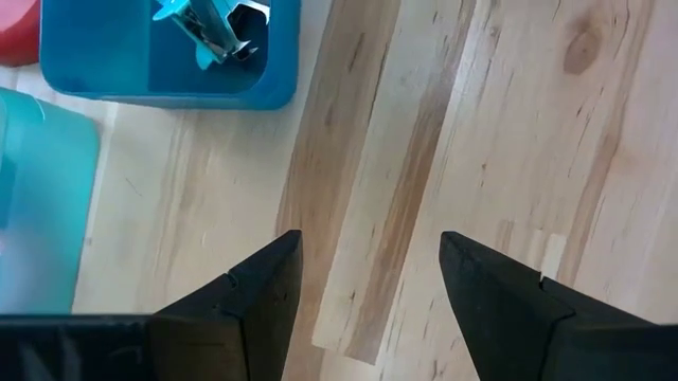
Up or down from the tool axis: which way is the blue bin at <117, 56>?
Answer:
up
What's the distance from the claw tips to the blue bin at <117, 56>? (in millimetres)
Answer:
216 millimetres
